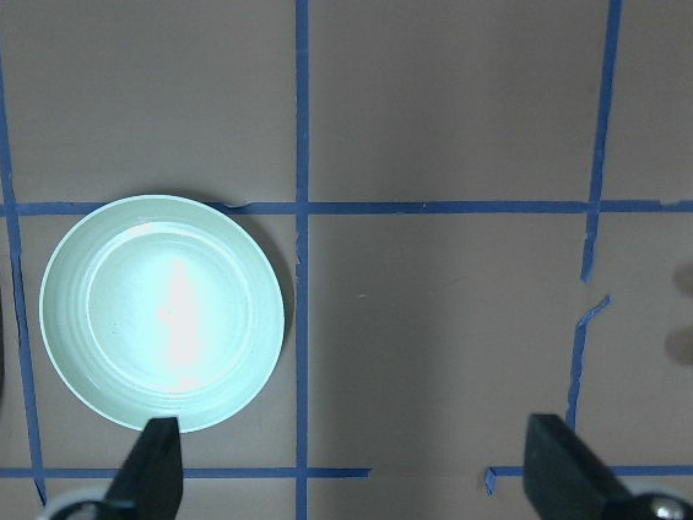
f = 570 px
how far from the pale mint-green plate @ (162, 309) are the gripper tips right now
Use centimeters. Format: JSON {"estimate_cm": 34.3}
